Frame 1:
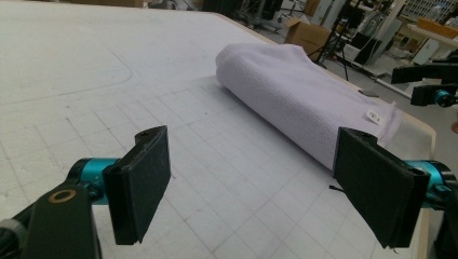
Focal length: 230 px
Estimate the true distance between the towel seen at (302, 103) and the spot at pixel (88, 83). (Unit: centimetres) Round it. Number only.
20
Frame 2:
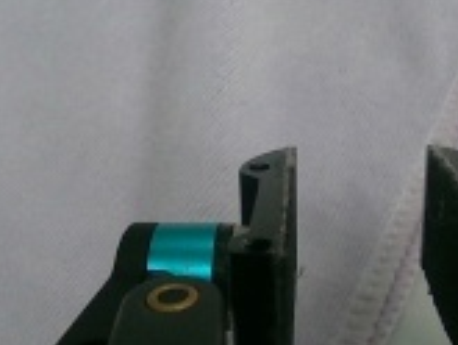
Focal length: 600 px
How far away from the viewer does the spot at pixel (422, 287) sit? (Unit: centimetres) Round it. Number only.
12
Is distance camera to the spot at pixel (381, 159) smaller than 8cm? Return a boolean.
False
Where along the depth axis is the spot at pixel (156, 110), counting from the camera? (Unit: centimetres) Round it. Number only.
16
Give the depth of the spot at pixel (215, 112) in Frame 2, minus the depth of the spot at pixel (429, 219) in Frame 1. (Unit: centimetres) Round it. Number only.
-4
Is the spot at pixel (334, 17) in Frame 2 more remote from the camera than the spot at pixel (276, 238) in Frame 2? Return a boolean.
True
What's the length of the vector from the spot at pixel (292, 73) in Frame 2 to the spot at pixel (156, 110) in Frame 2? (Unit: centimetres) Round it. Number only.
4
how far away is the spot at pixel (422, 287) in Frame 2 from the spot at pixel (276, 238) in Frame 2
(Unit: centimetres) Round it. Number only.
6
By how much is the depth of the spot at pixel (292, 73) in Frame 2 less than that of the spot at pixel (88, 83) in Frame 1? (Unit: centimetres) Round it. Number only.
6
